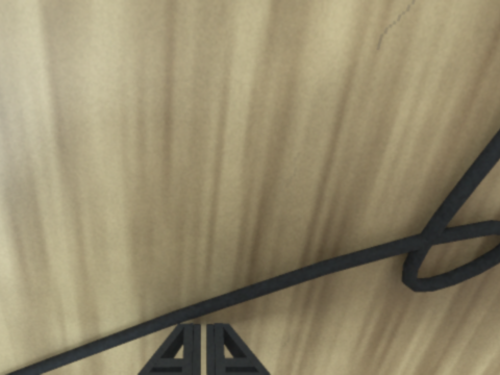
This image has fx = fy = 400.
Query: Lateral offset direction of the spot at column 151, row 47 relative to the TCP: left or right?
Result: left
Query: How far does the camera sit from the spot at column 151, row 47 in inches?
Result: 3.1
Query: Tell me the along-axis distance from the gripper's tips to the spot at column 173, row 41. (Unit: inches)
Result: 0.3
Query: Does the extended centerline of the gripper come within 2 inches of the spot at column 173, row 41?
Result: No
